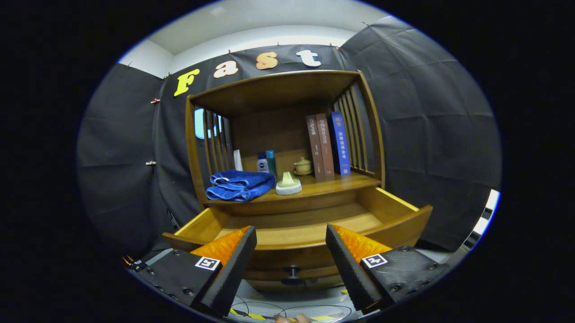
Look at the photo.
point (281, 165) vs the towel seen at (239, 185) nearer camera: the towel seen at (239, 185)
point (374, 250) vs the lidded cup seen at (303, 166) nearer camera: point (374, 250)
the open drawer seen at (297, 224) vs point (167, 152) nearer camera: the open drawer seen at (297, 224)
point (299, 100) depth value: 55.4 cm
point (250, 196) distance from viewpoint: 36.1 cm
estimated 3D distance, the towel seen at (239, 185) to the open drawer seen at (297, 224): 21.1 cm
